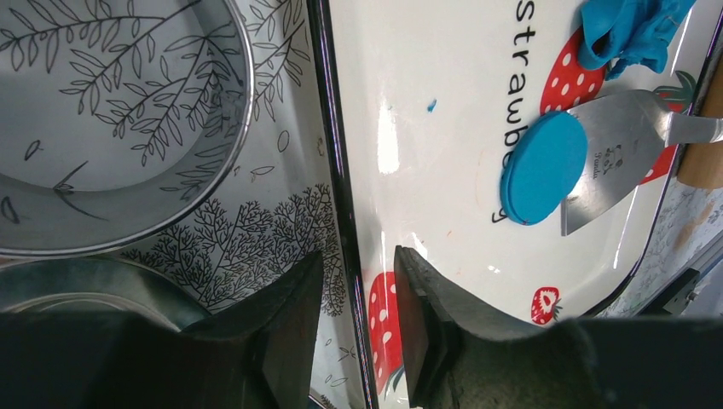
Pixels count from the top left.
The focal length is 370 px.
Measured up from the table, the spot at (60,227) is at 0.7 in.
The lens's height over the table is 4.7 in.
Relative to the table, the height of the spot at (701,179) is 0.7 in.
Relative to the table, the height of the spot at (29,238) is 0.9 in.
